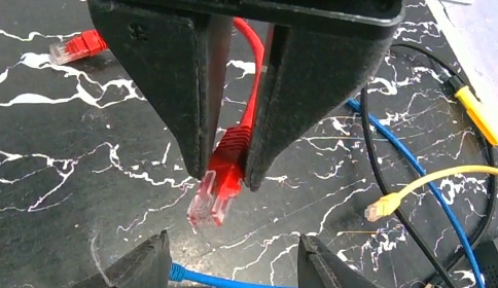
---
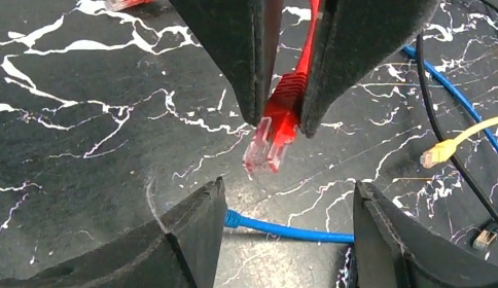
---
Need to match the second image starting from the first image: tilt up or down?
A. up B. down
B. down
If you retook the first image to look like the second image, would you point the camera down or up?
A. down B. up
A. down
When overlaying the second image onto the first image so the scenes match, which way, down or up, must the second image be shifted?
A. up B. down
B. down
